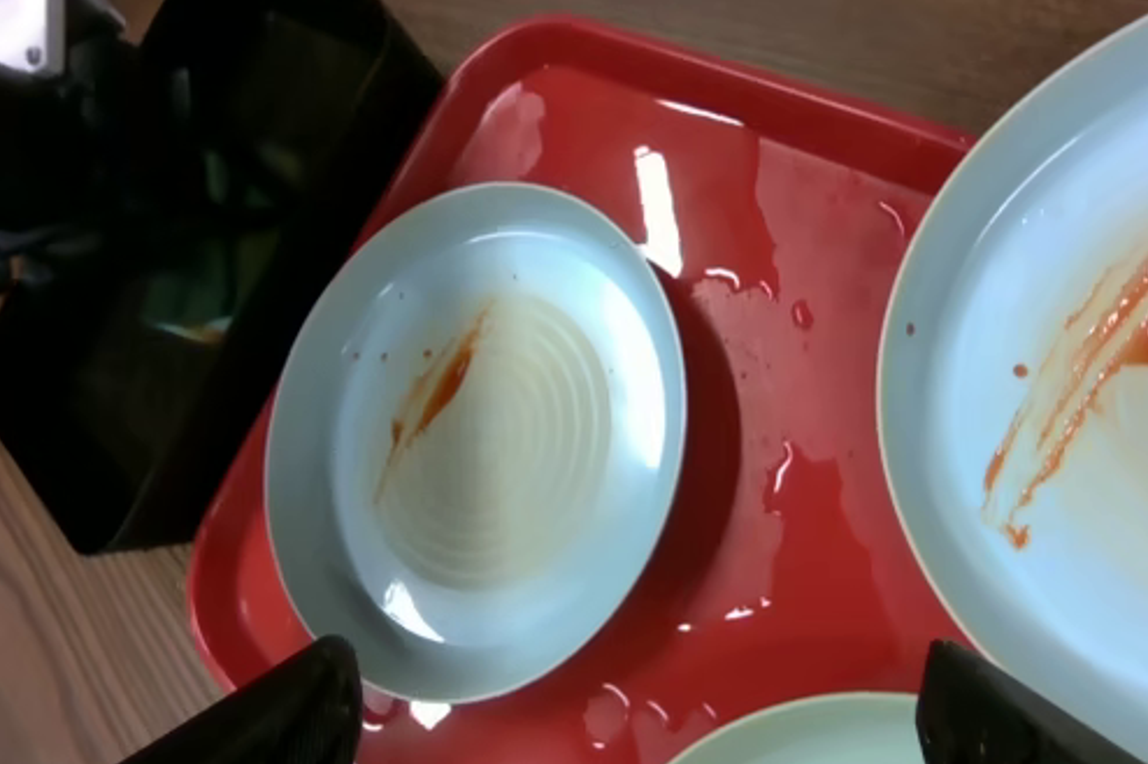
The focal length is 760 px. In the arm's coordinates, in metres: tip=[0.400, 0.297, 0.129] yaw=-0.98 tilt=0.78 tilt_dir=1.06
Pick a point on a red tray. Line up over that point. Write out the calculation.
Red tray: pixel (781, 609)
Spot straight below the gripper: (835, 629)
Offset right in the picture ≈ -0.015 m
Offset up in the picture ≈ 0.005 m
Picture right, in the arm's axes = (cos(yaw), sin(yaw)) = (cos(-0.98), sin(-0.98)) = (0.557, -0.830)
Picture up, in the arm's axes = (-sin(yaw), cos(yaw)) = (0.830, 0.557)
Move = offset right · picture right + offset up · picture up = -0.015 · (0.557, -0.830) + 0.005 · (0.830, 0.557) = (-0.004, 0.015) m
New position = tip + move = (0.400, 0.297) + (-0.004, 0.015) = (0.396, 0.312) m
Length of the move = √((-0.004)² + 0.015²) = 0.016 m
Already lined up (within 0.02 m)? 0.016 < 0.02, so yes
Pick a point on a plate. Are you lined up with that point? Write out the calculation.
Plate: pixel (477, 426)
Spot straight below the gripper: (835, 629)
Offset right in the picture ≈ -0.128 m
Offset up in the picture ≈ 0.070 m
Picture right, in the arm's axes = (cos(yaw), sin(yaw)) = (cos(-0.98), sin(-0.98)) = (0.557, -0.830)
Picture up, in the arm's axes = (-sin(yaw), cos(yaw)) = (0.830, 0.557)
Move = offset right · picture right + offset up · picture up = -0.128 · (0.557, -0.830) + 0.070 · (0.830, 0.557) = (-0.013, 0.145) m
New position = tip + move = (0.400, 0.297) + (-0.013, 0.145) = (0.387, 0.442) m
Length of the move = √((-0.013)² + 0.145²) = 0.146 m
Lined up (within 0.02 m)? 0.146 ≥ 0.02, so no
